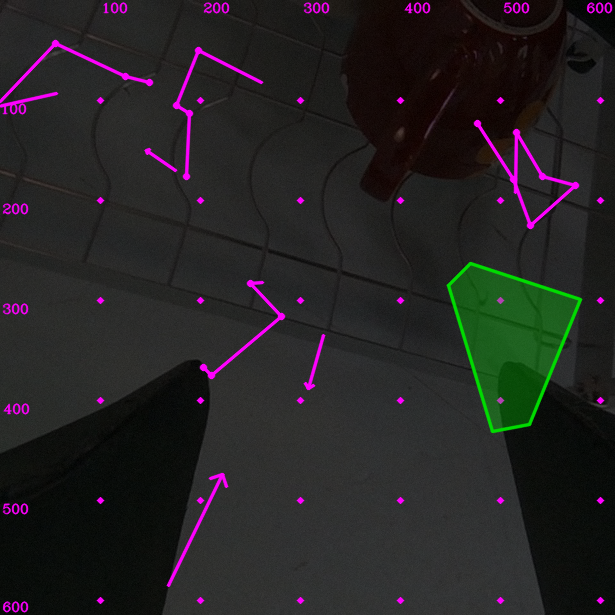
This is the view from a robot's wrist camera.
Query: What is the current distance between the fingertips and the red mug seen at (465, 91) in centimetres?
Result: approx 15.2 centimeters
